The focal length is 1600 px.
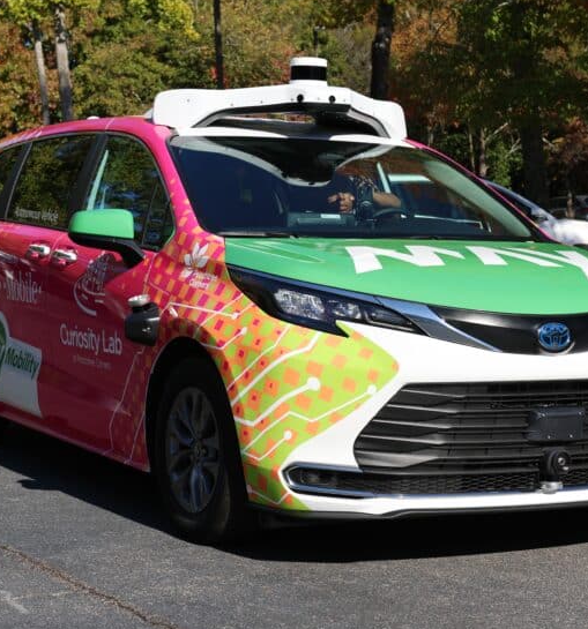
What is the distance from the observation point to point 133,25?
211 feet

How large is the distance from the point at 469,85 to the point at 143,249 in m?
27.2

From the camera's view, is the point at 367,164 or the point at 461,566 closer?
the point at 461,566

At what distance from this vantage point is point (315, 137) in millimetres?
7203

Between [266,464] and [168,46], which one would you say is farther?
[168,46]

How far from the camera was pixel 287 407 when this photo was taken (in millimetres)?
5561

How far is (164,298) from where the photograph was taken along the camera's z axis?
6.29 m

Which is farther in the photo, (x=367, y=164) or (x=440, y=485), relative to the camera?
(x=367, y=164)

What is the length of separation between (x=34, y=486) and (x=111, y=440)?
2.98ft

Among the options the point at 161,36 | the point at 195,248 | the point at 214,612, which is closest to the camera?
the point at 214,612

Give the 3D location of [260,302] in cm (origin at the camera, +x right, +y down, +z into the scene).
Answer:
(-12, -4, 573)

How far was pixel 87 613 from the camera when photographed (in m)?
5.08

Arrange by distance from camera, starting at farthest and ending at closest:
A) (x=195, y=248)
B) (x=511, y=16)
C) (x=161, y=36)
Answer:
(x=161, y=36) > (x=511, y=16) > (x=195, y=248)

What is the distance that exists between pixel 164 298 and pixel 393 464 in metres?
1.27

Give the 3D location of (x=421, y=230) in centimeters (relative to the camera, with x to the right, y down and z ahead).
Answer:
(53, -35, 669)

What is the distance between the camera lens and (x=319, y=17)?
28.7 meters

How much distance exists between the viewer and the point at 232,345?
226 inches

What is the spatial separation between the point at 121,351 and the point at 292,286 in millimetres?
1231

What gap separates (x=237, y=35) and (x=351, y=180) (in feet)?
190

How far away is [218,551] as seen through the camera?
19.8 feet

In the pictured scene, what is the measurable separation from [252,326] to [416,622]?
1301 millimetres

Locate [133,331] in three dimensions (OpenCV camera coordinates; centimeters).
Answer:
(-65, 7, 643)

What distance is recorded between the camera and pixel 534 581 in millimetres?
5504
